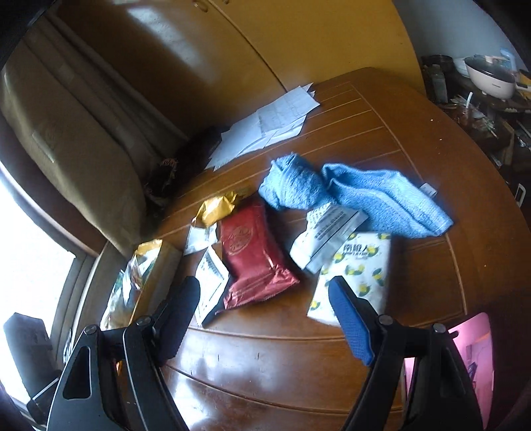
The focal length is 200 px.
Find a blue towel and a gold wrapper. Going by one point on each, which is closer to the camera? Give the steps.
Blue towel: pixel (397, 208), depth ≈ 15.6 cm
Gold wrapper: pixel (214, 208), depth ≈ 25.9 cm
Comparison: 15.6 < 25.9
Closer to the camera: blue towel
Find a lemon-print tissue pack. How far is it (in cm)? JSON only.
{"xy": [362, 259], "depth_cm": 13.7}
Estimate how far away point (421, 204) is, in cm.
13.8
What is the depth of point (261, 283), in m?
0.186
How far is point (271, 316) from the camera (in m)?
0.179
